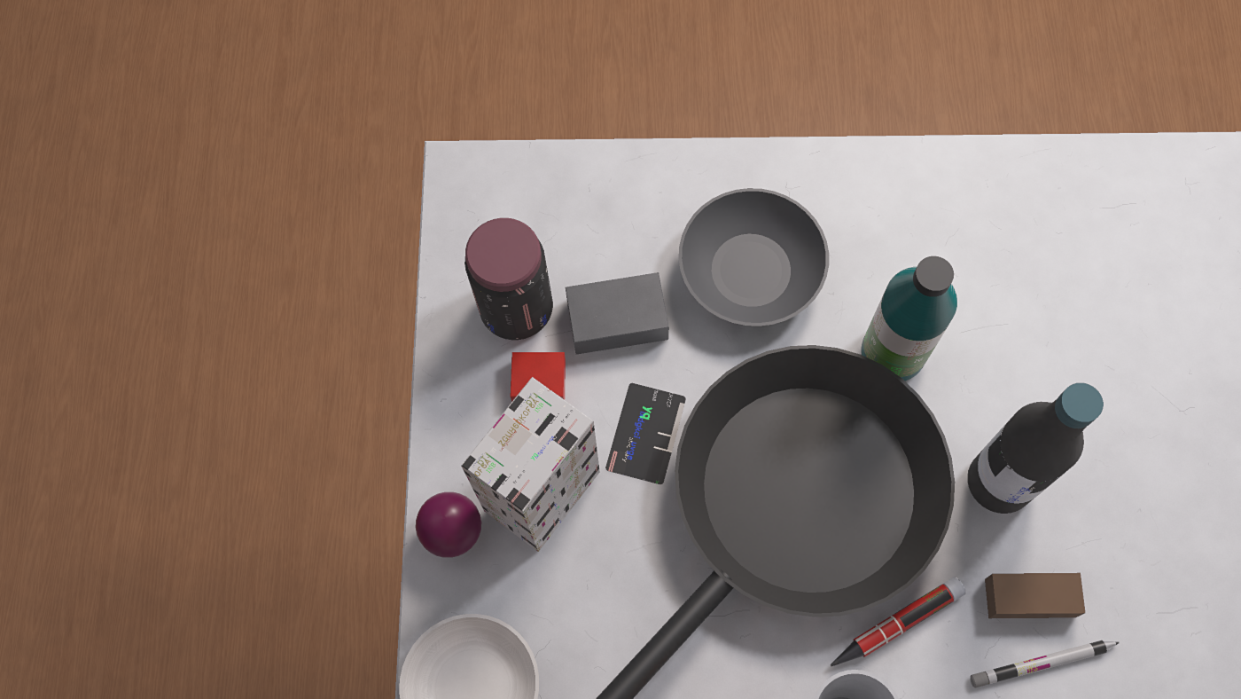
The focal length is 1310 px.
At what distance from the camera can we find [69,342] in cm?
217.1

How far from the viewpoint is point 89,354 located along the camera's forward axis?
2164mm

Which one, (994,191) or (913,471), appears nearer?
(913,471)

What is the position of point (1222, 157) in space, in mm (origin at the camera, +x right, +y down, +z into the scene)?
(585, -186, 1276)

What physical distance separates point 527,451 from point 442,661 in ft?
0.741

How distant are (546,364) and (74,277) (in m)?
1.338

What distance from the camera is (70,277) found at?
7.256ft

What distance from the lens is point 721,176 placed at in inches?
50.31

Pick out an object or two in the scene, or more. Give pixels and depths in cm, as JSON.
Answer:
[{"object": "bottle", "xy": [911, 317], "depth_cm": 107.5}, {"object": "marker", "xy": [902, 620], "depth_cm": 111.3}]

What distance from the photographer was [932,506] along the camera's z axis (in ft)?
3.729

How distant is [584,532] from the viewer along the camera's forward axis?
116.1 centimetres

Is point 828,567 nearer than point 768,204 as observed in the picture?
Yes

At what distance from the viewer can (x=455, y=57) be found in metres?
2.345

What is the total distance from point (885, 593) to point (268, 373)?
4.356ft

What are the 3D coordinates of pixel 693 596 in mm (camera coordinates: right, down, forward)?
(61, 206, 1094)

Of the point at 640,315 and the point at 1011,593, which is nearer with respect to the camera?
the point at 1011,593

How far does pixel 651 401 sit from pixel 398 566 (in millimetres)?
959

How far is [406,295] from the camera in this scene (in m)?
2.190
